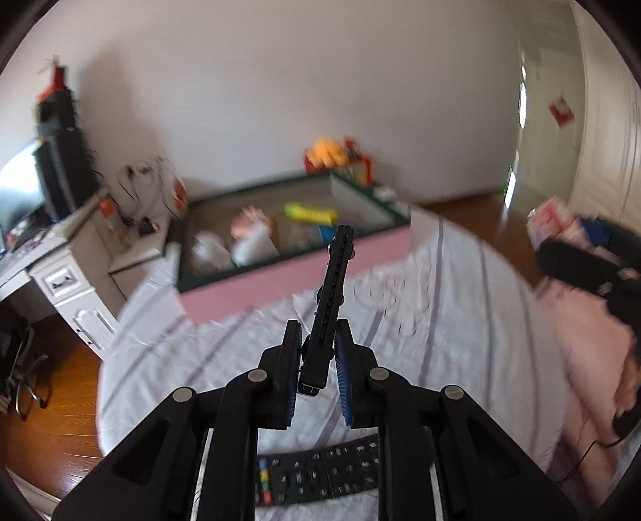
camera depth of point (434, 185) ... 1845 millimeters.
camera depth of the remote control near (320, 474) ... 121 millimeters.
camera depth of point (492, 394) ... 154 millimeters.
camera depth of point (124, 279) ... 868 millimeters.
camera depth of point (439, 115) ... 1466 millimeters.
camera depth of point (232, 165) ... 1183 millimeters.
